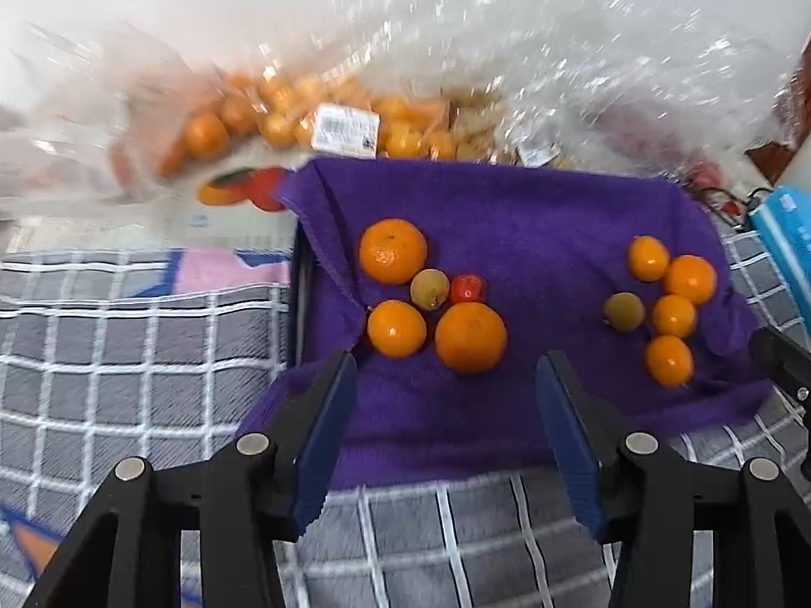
- Horizontally speaking, is the big orange at (392, 248) between the dull yellowish fruit at (624, 312) and the right edge of the image?
- No.
- A person stands opposite the camera, facing it. Is 'reach right from the dull yellowish fruit at (624, 312)' the right advice for getting the big orange at (392, 248)?
- Yes.
- Which side of the image has the purple towel at (550, 239) in it, left or right?
- Right.
